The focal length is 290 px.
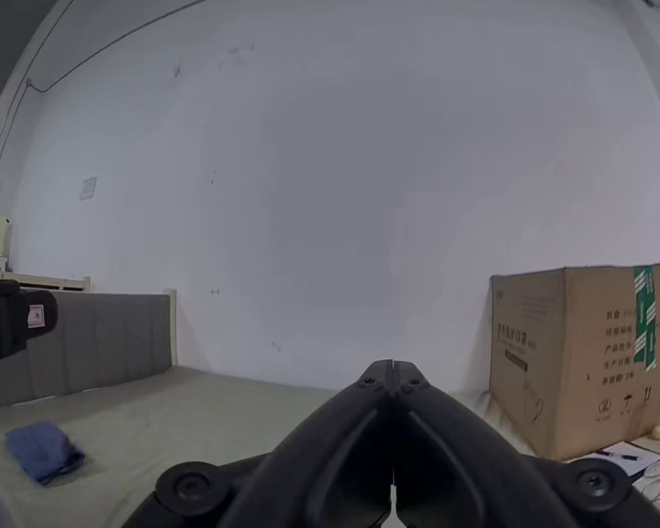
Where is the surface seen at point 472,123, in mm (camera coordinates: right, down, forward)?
(653, -668, 1155)

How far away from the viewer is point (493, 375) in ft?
3.31

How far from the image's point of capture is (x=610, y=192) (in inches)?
37.62

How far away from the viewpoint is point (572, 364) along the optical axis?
47.7 cm

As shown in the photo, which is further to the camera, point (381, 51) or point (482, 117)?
point (381, 51)

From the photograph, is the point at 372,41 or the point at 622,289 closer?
the point at 622,289

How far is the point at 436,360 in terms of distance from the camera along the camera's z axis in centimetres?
112.4

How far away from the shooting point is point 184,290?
1.42m

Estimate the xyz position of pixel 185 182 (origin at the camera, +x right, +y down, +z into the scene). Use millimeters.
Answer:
(-817, -425, 1475)

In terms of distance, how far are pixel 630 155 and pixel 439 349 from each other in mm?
1524

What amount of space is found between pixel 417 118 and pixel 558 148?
0.73 metres

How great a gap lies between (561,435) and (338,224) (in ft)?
3.64

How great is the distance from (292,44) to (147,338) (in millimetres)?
1745

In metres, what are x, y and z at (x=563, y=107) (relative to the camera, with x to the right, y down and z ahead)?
(1.199, -0.832, 1.036)

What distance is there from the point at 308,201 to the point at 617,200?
5.148 feet

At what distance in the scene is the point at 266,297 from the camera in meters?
1.31

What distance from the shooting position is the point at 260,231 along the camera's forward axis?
1.34 m

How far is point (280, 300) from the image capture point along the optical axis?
4.247ft

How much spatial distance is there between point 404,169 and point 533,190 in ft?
2.01

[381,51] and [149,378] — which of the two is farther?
[381,51]

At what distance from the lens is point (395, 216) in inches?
47.55
